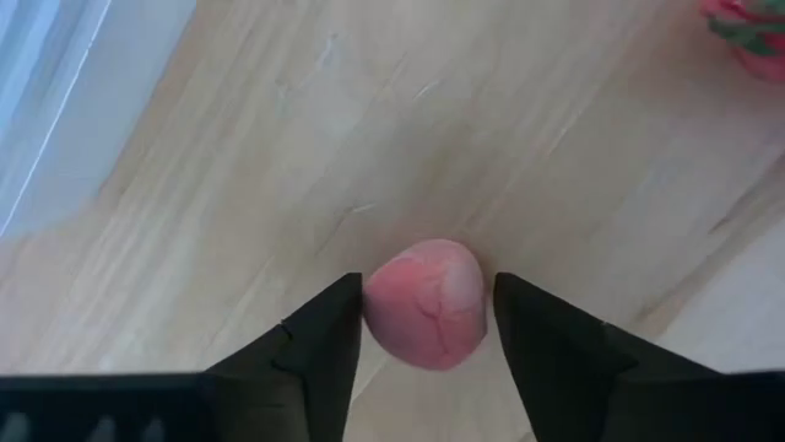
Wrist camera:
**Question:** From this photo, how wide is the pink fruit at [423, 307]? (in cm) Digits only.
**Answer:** 2.9

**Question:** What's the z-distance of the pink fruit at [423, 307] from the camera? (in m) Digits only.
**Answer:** 0.092

